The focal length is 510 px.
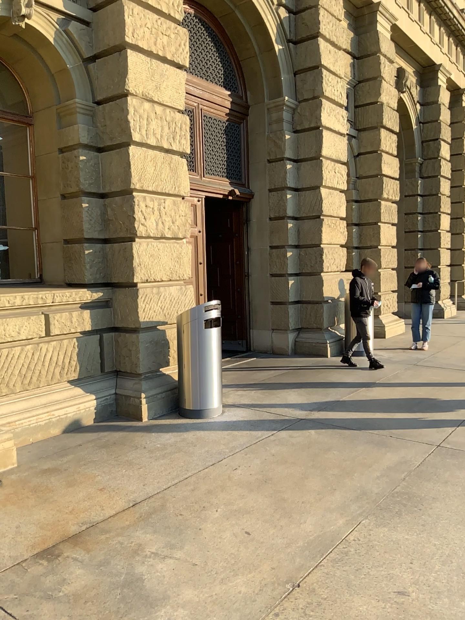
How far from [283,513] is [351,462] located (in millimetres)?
1037

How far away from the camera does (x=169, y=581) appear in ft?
8.81

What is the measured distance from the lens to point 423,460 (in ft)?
13.7

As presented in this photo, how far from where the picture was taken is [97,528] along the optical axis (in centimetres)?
324

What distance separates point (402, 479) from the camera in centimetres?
384

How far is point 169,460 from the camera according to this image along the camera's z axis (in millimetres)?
4371

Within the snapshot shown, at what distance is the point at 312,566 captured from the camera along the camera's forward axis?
2789 mm

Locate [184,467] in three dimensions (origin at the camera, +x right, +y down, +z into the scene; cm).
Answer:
(-39, 134, 420)

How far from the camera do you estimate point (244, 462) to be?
4.27 metres

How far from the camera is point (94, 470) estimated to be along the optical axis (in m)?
4.17

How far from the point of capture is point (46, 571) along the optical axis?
2.81 meters

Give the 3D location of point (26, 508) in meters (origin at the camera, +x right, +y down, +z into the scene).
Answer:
(-1.41, 1.42, 3.54)

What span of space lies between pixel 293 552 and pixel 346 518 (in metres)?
0.54

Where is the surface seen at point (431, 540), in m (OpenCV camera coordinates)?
(1.17, 1.39, 3.03)
